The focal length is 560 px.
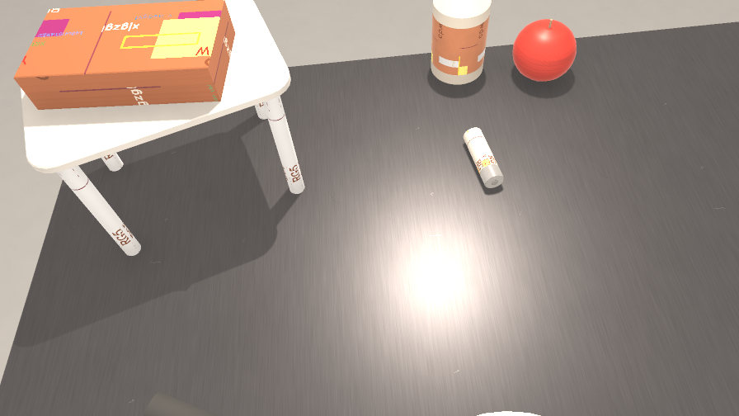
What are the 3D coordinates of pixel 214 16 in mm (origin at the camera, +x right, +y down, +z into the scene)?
(-133, -165, 483)

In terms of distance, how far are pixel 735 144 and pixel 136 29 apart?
0.614 m

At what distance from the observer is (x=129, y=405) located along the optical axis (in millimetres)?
491

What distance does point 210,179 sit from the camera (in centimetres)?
62.9

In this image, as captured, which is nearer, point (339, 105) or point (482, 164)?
point (482, 164)

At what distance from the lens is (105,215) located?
20.53 inches

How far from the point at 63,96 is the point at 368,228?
11.79 inches

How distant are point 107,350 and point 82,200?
142mm

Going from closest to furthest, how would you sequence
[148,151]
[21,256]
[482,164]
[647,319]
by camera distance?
[647,319] → [482,164] → [148,151] → [21,256]

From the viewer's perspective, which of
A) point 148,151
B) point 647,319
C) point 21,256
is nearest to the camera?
point 647,319

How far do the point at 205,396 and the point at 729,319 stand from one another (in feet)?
1.534

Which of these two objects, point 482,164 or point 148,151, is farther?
point 148,151

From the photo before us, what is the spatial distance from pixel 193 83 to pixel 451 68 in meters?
0.326

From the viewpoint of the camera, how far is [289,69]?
2.374 ft

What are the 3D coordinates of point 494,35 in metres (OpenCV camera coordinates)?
(0.391, -0.541, 1.758)

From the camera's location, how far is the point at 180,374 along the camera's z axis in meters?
0.504

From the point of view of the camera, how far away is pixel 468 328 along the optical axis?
0.510 m

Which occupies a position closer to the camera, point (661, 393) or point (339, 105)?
point (661, 393)

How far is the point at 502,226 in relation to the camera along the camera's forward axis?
0.569 metres

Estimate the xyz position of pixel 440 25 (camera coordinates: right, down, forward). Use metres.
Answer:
(0.080, -0.205, 0.629)

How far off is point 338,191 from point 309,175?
1.58 inches

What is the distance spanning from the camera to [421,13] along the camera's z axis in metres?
1.842

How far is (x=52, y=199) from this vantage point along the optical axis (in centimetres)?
150.3
